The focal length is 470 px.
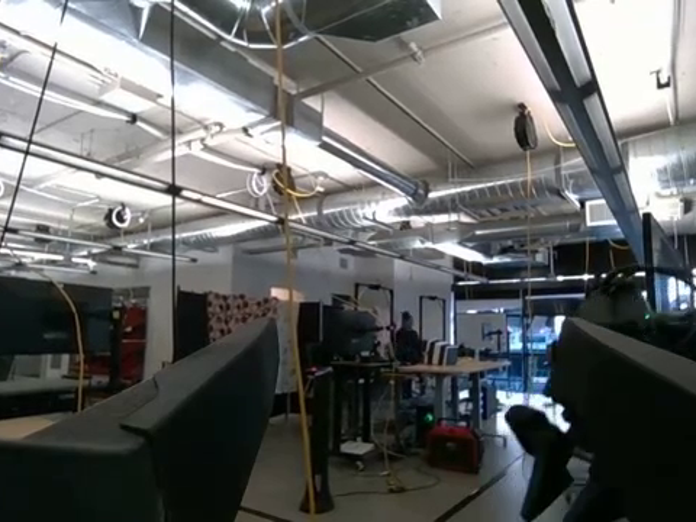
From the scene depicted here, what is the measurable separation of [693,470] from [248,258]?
5501 millimetres

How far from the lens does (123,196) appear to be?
16.342 ft

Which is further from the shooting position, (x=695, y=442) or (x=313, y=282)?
(x=313, y=282)

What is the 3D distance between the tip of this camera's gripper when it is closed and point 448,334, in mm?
4963

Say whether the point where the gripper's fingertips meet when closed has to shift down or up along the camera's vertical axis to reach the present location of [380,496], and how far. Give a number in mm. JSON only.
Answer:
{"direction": "down", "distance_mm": 1678}

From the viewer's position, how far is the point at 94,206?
5129 millimetres

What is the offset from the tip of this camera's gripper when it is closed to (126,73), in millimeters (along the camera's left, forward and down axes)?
(1075, 2222, -923)

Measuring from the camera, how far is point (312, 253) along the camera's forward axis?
528.7 cm

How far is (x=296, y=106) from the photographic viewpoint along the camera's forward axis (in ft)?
9.367

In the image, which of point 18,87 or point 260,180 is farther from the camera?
point 260,180

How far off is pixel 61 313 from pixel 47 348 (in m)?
0.169

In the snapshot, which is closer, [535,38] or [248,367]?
[248,367]

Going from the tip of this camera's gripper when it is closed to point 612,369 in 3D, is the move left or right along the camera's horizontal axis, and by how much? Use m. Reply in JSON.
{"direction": "right", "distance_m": 0.031}

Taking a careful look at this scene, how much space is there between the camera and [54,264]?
204.22 inches

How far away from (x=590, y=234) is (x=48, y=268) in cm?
568.0

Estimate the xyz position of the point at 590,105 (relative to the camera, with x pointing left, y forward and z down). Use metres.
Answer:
(-1.216, 2.265, -0.781)

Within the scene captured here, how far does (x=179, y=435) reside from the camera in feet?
0.213

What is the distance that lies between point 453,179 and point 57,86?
3.002 m

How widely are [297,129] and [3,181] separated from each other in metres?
2.897

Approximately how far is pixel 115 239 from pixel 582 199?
4.663m

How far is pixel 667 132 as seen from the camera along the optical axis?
311.2 cm

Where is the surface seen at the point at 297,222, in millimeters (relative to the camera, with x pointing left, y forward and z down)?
(503, 4886, -394)

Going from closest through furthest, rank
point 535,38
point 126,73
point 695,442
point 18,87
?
point 695,442 < point 535,38 < point 126,73 < point 18,87

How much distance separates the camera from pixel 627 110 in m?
2.981

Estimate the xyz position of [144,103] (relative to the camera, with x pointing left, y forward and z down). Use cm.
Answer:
(135.6, 323.9, -105.3)

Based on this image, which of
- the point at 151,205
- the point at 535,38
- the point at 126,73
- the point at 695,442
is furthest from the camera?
the point at 151,205

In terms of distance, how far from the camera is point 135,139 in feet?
12.047
